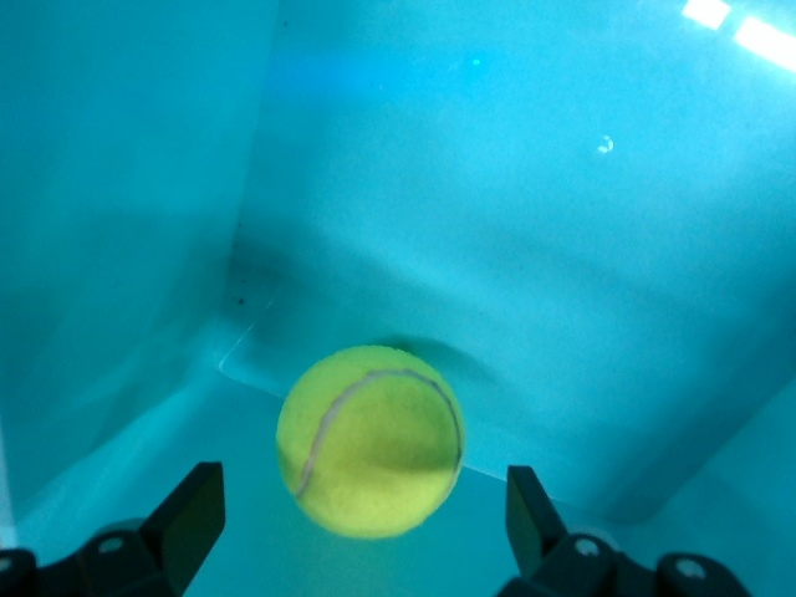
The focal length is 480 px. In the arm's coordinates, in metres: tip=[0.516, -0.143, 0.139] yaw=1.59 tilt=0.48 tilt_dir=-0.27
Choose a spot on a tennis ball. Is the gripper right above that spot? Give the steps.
Tennis ball: at (368, 440)
Where the gripper would land: (370, 470)
Error right in the picture ≈ -0.001 m
Error up in the picture ≈ 0.008 m
Picture right, in the arm's axes = (cos(yaw), sin(yaw)) = (cos(1.59), sin(1.59)) = (-0.019, 1.000)
Picture up, in the arm's axes = (-sin(yaw), cos(yaw)) = (-1.000, -0.019)
Move = error right · picture right + error up · picture up = -0.001 · (-0.019, 1.000) + 0.008 · (-1.000, -0.019) = (-0.008, -0.001) m
Target = tip + move = (0.516, -0.143) + (-0.008, -0.001) = (0.508, -0.144) m
Distance to move = √((-0.008)² + (-0.001)²) = 0.008 m
Lined up (within 0.02 m)? 0.008 < 0.02, so yes
